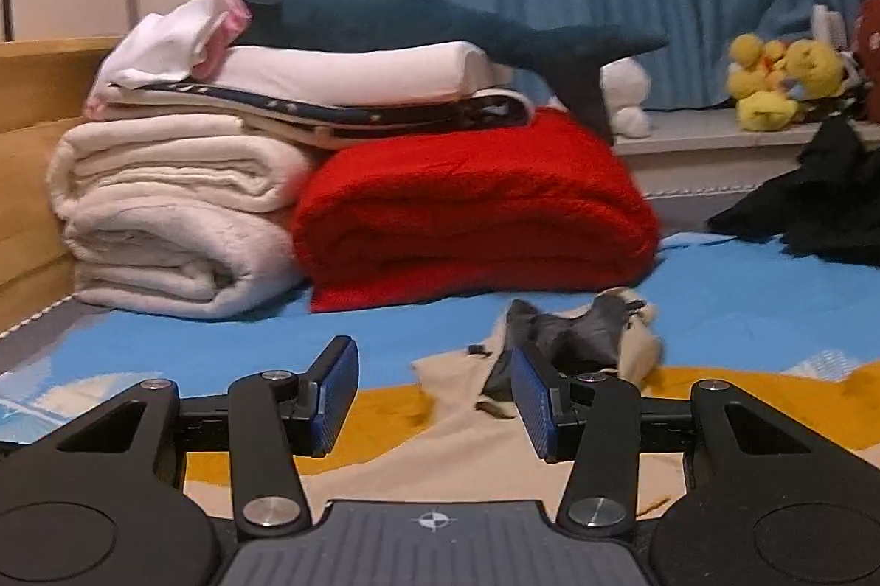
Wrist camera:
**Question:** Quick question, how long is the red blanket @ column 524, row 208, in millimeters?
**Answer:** Approximately 524 millimeters

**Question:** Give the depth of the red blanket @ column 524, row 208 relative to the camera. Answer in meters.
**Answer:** Approximately 0.760 meters

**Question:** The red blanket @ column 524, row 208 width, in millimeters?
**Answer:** Approximately 241 millimeters

